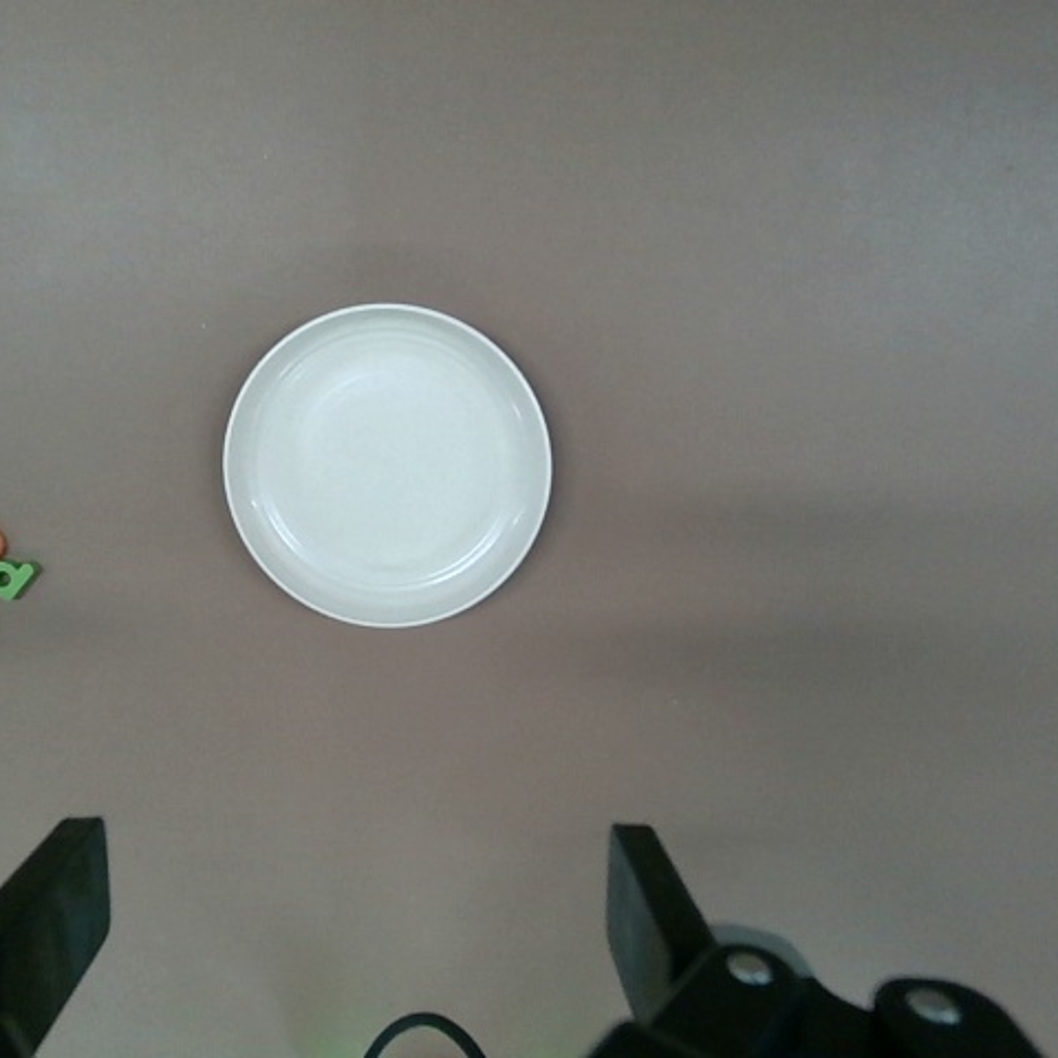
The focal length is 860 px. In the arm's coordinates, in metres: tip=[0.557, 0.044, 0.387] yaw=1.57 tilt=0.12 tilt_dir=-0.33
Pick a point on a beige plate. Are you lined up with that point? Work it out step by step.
Beige plate: pixel (389, 466)
Spot straight below the gripper: (421, 489)
Error right in the image: about -0.021 m
Error up in the image: about 0.015 m
Image right, in the arm's axes = (cos(yaw), sin(yaw)) = (cos(1.57), sin(1.57)) = (0.001, 1.000)
Image up, in the arm's axes = (-sin(yaw), cos(yaw)) = (-1.000, 0.001)
Move = error right * image right + error up * image up = -0.021 * (0.001, 1.000) + 0.015 * (-1.000, 0.001) = (-0.015, -0.021) m
Goal = tip + move = (0.557, 0.044) + (-0.015, -0.021) = (0.542, 0.023) m
Length of the move = sqrt((-0.015)^2 + (-0.021)^2) = 0.026 m
Lined up (within 0.02 m)? 0.026 >= 0.02, so no
